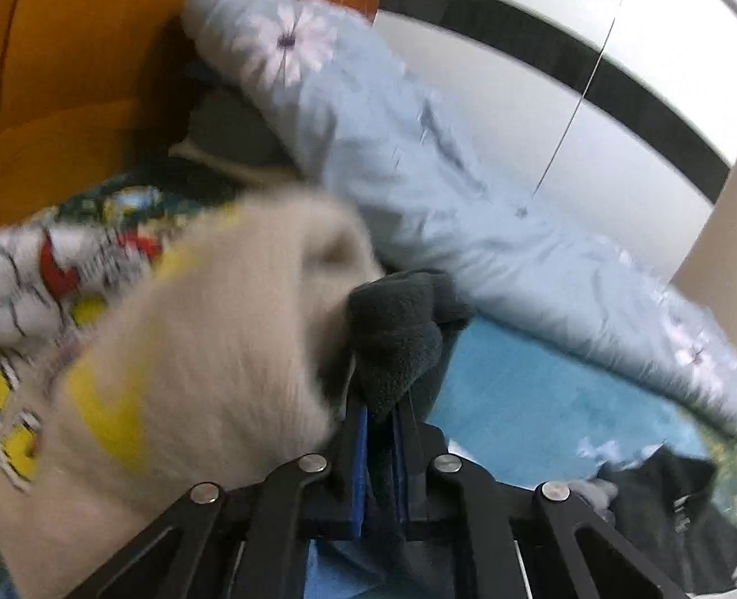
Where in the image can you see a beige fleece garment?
[186,335]

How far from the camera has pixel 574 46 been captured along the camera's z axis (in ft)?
3.532

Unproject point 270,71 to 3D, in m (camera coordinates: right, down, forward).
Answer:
(-0.114, -0.263, 0.329)

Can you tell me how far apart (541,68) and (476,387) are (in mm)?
1577

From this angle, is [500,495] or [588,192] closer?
[500,495]

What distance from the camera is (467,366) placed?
0.359 metres

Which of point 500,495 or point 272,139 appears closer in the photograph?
point 500,495

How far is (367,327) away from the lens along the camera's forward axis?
0.338 feet

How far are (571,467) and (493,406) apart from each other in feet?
0.370

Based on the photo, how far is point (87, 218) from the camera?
313 millimetres

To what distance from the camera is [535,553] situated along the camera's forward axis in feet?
0.162

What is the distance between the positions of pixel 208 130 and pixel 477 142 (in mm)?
1343

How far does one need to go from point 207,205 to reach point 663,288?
1.458 m

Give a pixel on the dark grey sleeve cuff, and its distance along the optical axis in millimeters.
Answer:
(397, 340), 100 millimeters

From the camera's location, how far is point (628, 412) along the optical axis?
389 mm

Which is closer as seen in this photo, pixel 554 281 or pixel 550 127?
pixel 554 281

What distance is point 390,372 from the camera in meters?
0.099

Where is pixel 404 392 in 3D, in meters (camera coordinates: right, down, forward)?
(0.011, 0.027, 0.100)

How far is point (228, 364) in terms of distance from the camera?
84mm
